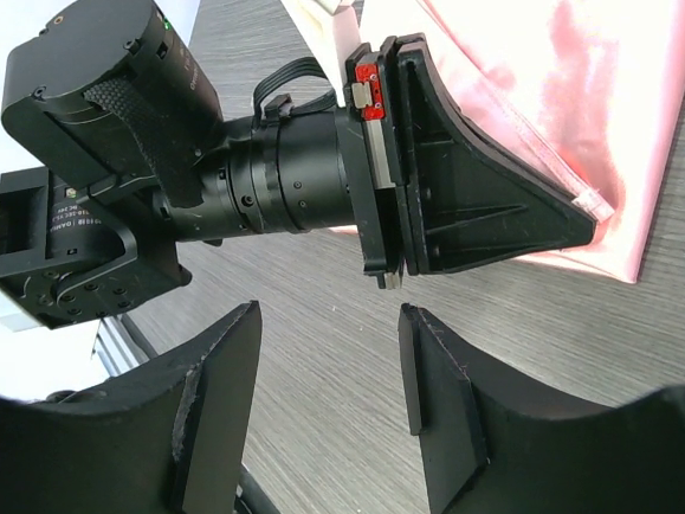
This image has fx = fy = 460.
The spot at pixel 277,40 appears at a camera distance of 496 millimetres.
The vector from the pink napkin located at 550,74 to the spot at pixel 65,351 has a length of 822 millimetres.
The range from the camera to the pink napkin located at 550,74 is 260 millimetres.
Comparing how far the spot at pixel 199,182 and the spot at pixel 497,377 are from the camera, the farther is the spot at pixel 199,182.
A string stretched from the spot at pixel 199,182 to the spot at pixel 497,377 would measure 165 millimetres.
